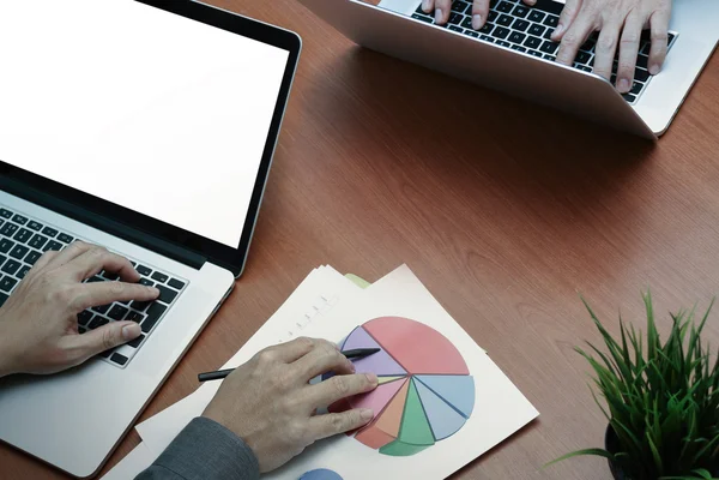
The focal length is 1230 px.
Query: How much is the distance from the surface at (590, 135) to the black pen at (346, 353)? Round it.
Result: approximately 0.3 m
Query: From where this photo was taken, how far away is the white paper at (270, 334)? Round it.
Result: approximately 1.2 m
Query: How far away does the surface at (423, 244) sit from the point where this was shot? Round it.
Result: approximately 1.2 m
Query: i need the depth for the black pen at (346, 353)
Round it.
Result: approximately 1.1 m
Query: What's the distance from my viewpoint to the surface at (102, 42)? Round it.
Result: approximately 1.2 m
Query: The surface at (590, 135) is how far from the camera? Round it.
Result: approximately 1.2 m
Query: Give me the depth of the surface at (427, 187). Round it.
Result: approximately 1.2 m
